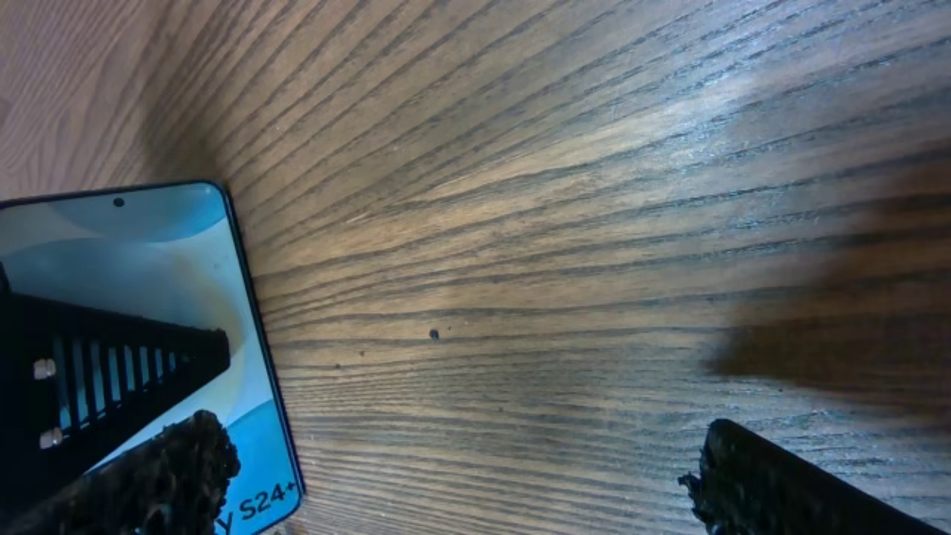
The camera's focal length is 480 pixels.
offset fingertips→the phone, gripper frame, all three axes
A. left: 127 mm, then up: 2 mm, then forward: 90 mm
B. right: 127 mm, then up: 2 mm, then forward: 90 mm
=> A.
